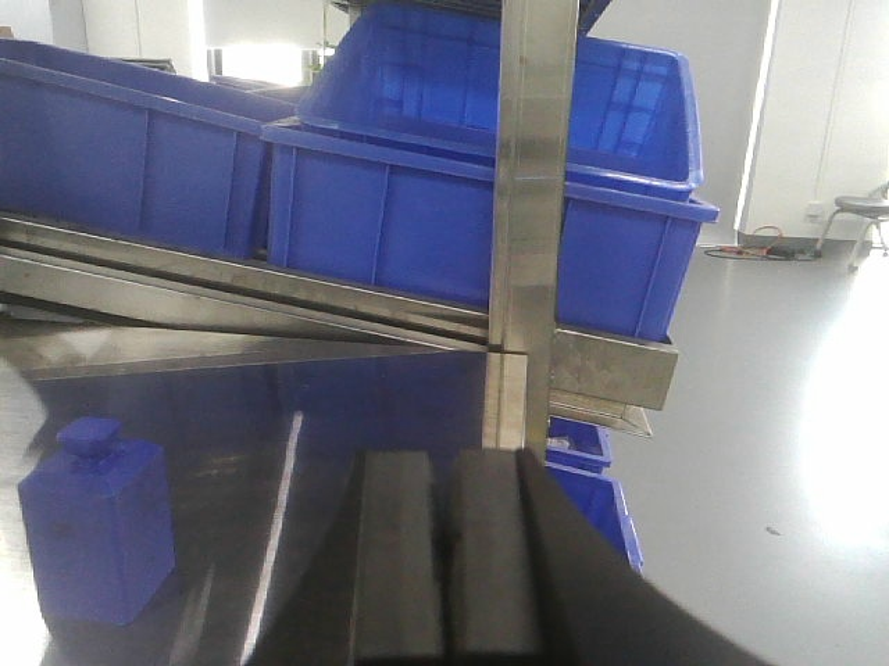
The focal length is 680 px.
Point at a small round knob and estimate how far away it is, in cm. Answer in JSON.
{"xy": [88, 437], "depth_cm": 30.3}
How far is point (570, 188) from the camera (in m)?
0.665
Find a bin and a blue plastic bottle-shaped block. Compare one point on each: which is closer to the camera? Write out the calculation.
Bin: pixel (121, 149), depth ~ 78.2 cm
Blue plastic bottle-shaped block: pixel (97, 500), depth ~ 29.3 cm
Depths: 29.3 < 78.2
Closer: blue plastic bottle-shaped block
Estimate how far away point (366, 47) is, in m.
0.885
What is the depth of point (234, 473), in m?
0.442
